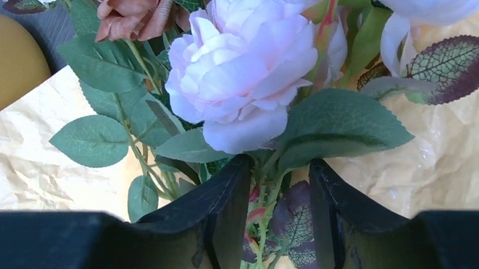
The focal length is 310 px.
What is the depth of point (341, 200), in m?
0.091
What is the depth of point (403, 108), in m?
0.144
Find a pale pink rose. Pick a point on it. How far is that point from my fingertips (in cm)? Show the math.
Where the fingertips would meet: pixel (278, 164), depth ≈ 14.9 cm
Pale pink rose: pixel (243, 59), depth ≈ 10.8 cm
Forward = object depth - fingertip depth = 10.8 - 14.9 = -4.1 cm
Right of the fingertips ≈ -1.1 cm
Down from the fingertips ≈ -4.1 cm
Straight-line distance = sqrt(forward^2 + right^2 + down^2) = sqrt((-4.1)^2 + (-1.1)^2 + (-4.1)^2) = 5.9 cm
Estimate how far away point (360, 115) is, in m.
0.124
